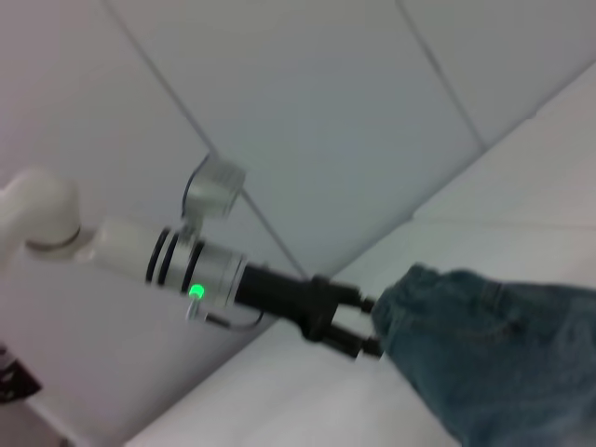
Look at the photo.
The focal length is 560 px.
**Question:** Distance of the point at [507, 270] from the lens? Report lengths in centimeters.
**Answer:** ~59.1 centimeters.

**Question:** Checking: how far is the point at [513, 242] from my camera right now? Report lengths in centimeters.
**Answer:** ~63.4 centimeters.

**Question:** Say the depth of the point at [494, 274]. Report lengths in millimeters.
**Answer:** ~599 millimeters.

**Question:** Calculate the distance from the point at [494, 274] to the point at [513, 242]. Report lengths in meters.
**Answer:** ~0.058 meters.

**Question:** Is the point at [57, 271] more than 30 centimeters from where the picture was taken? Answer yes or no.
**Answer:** Yes.

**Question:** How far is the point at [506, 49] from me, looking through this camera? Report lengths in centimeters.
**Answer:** ~91.5 centimeters.

